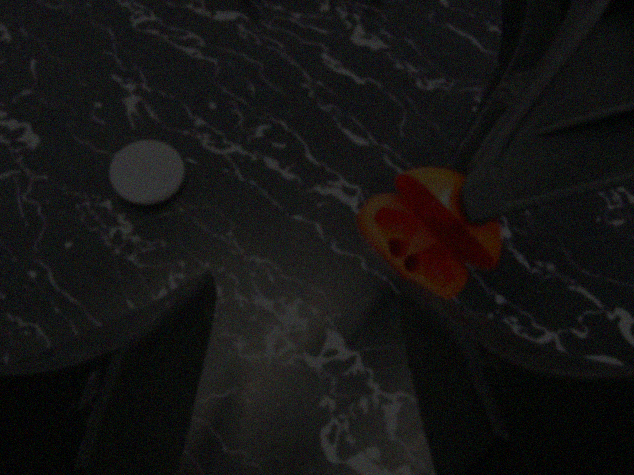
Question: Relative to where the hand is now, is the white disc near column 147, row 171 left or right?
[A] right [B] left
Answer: B

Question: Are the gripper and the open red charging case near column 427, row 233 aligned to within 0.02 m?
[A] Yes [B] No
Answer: B

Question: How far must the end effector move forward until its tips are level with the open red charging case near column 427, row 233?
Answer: 0.016 m.

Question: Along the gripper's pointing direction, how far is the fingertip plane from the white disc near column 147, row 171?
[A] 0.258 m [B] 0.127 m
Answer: B

